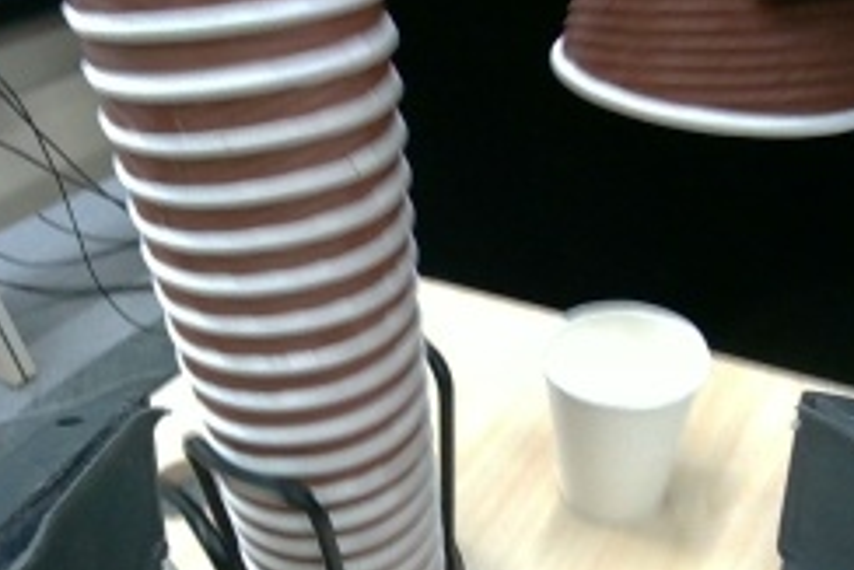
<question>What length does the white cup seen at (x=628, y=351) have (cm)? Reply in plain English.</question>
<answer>I'd put the white cup seen at (x=628, y=351) at 10.9 centimeters.</answer>
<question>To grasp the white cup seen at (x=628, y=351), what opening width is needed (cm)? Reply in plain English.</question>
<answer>My estimate is 6.4 centimeters.</answer>
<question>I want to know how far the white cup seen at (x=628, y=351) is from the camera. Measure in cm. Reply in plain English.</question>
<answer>Estimated at 38.1 centimeters.</answer>
